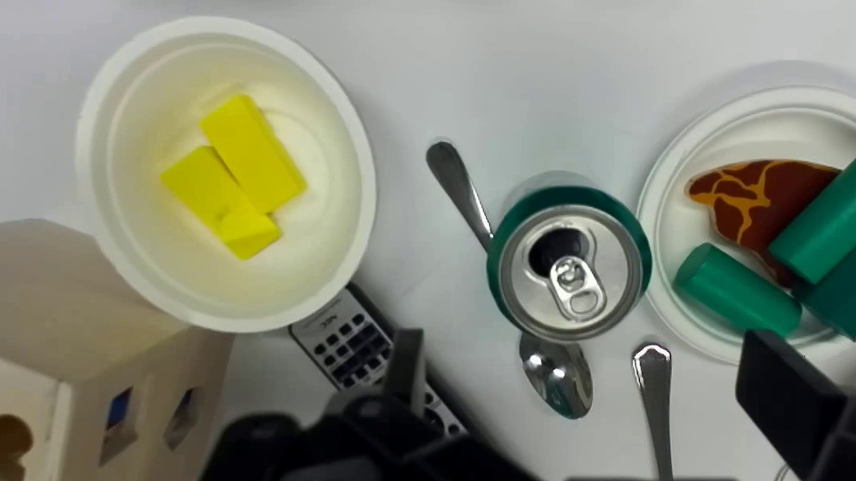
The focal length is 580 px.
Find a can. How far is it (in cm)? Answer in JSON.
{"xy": [570, 270], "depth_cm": 24.0}
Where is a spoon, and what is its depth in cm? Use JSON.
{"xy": [651, 357], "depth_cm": 33.9}
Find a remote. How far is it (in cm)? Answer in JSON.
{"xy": [343, 336], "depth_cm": 34.1}
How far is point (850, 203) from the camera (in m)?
0.289
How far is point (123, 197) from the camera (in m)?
0.307
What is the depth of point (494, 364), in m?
0.353
